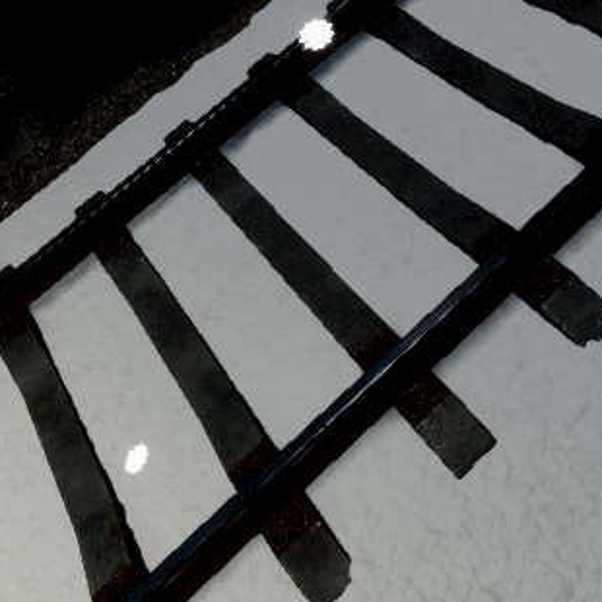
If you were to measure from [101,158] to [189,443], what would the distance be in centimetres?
250

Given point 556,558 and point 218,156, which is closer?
point 556,558

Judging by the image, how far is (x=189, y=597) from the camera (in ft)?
9.16

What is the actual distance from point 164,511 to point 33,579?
73 centimetres

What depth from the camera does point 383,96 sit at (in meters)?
3.74

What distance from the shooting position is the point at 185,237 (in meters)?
3.88

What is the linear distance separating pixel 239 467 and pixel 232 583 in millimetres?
461

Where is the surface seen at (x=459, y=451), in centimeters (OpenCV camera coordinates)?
(67, 62, 263)

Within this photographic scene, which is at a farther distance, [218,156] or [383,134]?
[218,156]

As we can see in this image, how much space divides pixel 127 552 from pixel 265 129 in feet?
8.21

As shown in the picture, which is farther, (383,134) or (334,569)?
(383,134)

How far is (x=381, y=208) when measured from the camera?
3385mm

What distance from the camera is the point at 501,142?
10.6 ft

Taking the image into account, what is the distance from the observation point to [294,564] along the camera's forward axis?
2685 millimetres

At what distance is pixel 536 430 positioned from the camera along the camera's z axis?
2.56 metres

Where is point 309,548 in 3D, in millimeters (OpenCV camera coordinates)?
(51, 994, 2683)

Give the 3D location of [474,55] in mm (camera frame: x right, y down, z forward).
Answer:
(1079, -1532, 3622)

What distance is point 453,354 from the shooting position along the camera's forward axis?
9.31 ft

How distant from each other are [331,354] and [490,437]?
0.87 metres

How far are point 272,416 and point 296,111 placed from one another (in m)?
1.94

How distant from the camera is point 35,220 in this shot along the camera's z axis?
4674mm

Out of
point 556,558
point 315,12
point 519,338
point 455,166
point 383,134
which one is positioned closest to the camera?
point 556,558

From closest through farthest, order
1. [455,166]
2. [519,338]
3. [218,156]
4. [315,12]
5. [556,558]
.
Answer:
1. [556,558]
2. [519,338]
3. [455,166]
4. [218,156]
5. [315,12]
